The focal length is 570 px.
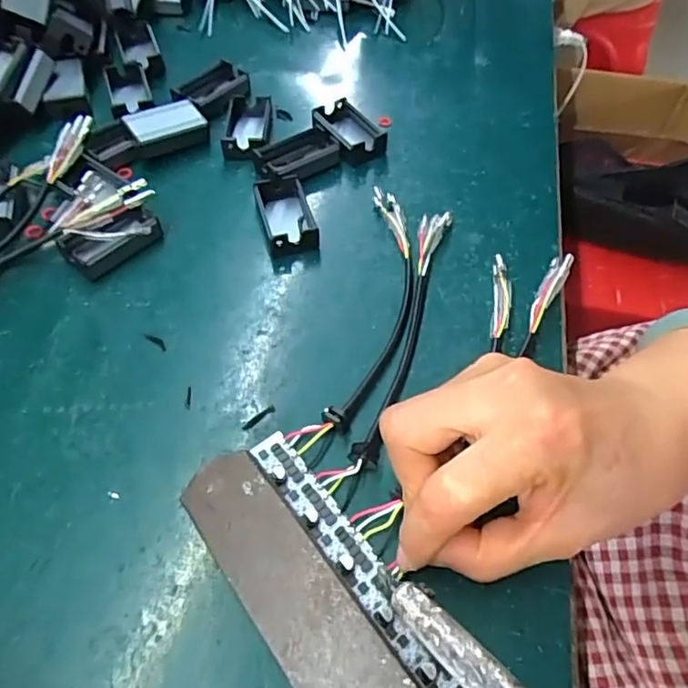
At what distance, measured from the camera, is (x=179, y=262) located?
338 mm

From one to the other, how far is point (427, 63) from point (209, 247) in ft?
0.838

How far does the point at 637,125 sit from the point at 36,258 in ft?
3.874

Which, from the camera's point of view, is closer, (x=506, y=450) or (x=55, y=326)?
(x=506, y=450)

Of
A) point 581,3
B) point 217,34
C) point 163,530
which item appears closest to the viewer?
point 163,530

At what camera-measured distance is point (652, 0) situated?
1081mm

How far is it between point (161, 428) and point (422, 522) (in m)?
0.137

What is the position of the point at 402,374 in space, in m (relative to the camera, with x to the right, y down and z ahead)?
(0.030, 0.016, 0.294)

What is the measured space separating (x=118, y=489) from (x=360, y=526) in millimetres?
109

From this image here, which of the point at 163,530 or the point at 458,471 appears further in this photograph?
the point at 163,530

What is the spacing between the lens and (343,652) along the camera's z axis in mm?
200

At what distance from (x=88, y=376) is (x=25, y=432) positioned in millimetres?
39

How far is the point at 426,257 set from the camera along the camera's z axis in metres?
0.335

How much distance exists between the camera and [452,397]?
0.690 ft

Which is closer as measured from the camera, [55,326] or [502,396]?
[502,396]

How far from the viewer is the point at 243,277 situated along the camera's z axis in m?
0.331

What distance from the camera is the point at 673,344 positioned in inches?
10.13

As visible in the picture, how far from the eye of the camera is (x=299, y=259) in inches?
13.43

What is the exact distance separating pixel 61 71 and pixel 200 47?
0.112 metres

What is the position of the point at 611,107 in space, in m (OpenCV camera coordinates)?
(0.523, -0.463, 1.116)

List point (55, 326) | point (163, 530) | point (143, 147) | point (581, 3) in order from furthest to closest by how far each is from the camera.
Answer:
point (581, 3) → point (143, 147) → point (55, 326) → point (163, 530)

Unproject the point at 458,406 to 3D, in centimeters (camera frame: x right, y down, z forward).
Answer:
(4.2, 2.3, 20.9)

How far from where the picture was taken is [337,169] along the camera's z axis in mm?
386
